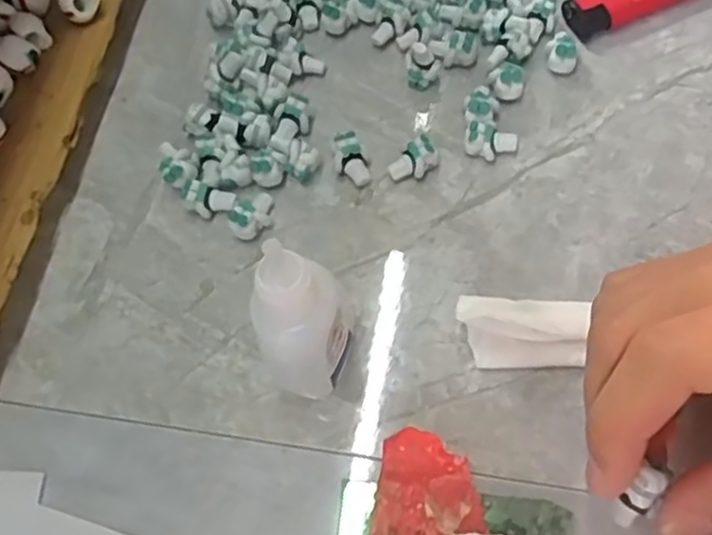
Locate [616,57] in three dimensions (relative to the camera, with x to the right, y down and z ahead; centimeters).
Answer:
(10.4, -8.4, 27.6)

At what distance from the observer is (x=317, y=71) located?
28.6 cm

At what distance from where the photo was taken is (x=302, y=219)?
260 millimetres

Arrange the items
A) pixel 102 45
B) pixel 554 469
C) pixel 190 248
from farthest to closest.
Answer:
pixel 102 45, pixel 190 248, pixel 554 469

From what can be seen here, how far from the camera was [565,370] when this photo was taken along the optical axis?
0.225 m

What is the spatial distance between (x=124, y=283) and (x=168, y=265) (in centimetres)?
1.7

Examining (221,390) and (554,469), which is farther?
(221,390)

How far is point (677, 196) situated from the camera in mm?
247

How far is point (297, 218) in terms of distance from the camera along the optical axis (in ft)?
0.853

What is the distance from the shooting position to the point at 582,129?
264mm

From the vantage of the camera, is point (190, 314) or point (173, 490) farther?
point (190, 314)

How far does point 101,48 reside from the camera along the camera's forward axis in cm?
28.7

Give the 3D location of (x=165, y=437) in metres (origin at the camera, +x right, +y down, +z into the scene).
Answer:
(-0.061, 0.055, 0.230)

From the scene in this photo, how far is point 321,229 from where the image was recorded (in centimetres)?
25.6

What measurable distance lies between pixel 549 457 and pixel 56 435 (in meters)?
0.159

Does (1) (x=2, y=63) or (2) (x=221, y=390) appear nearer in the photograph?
(2) (x=221, y=390)

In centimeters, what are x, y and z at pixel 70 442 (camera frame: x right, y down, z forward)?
(-9.3, 5.7, 23.3)

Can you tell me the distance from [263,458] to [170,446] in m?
0.031

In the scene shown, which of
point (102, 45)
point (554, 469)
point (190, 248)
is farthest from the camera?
point (102, 45)

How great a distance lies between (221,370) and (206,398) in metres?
0.010

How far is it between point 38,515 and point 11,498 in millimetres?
11

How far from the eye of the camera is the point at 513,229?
249 mm

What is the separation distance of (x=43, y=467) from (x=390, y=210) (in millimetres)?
144
